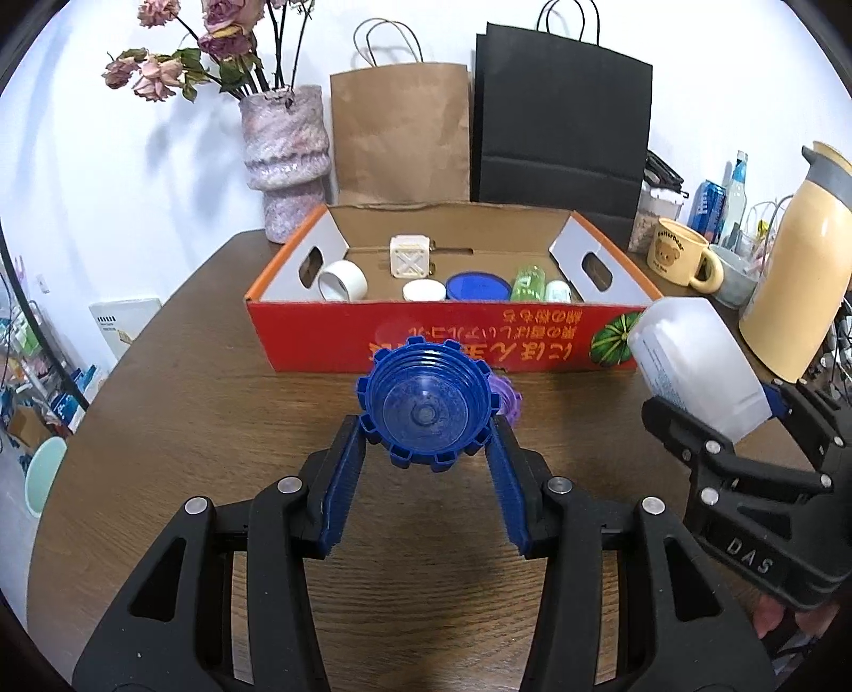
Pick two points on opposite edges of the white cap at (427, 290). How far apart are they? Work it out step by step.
Real span ~ 4.1 cm
Endpoints: (403, 290), (445, 290)
Apparent span = 445 - 403 = 42 px
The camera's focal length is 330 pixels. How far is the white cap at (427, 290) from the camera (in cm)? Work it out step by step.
Distance = focal length * real span / apparent span = 330 * 4.1 / 42 = 32.2 cm
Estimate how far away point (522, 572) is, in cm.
13.6
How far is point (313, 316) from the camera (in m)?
0.211
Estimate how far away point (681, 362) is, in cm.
11.6
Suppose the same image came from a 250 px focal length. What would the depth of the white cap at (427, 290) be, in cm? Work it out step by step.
Distance = focal length * real span / apparent span = 250 * 4.1 / 42 = 24.4 cm
